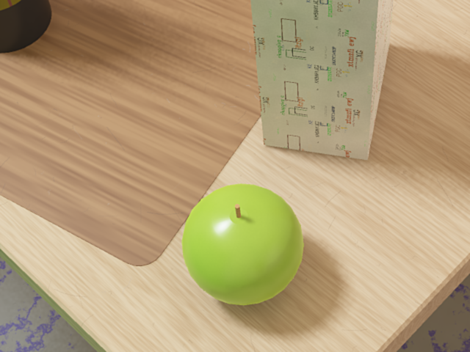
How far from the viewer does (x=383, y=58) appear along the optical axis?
0.598 m

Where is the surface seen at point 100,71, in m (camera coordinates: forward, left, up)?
(0.646, 0.087, 0.068)

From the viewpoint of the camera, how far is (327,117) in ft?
1.857

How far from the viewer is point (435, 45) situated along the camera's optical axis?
0.638m

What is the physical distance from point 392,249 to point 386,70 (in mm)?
128

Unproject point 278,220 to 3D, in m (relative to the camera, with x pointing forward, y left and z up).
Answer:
(0.515, -0.023, -0.023)

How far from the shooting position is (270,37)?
518 millimetres

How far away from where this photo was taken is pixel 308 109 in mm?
564

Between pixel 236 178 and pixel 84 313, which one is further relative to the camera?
pixel 236 178

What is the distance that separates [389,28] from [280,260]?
0.183 m

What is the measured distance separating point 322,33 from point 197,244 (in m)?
0.126

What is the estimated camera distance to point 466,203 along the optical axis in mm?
575

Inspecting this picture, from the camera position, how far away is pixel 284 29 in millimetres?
510

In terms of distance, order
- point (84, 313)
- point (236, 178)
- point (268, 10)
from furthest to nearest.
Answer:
1. point (236, 178)
2. point (84, 313)
3. point (268, 10)

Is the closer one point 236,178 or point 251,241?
point 251,241

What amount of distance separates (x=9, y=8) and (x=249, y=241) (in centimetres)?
23.9

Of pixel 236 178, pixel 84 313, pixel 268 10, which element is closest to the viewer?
pixel 268 10

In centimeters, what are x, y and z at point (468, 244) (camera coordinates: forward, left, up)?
(56.1, -13.2, -3.9)

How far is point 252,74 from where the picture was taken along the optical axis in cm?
63.6

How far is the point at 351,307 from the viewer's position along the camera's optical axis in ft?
1.789

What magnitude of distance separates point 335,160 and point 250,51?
0.100 meters

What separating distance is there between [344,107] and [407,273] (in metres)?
0.099
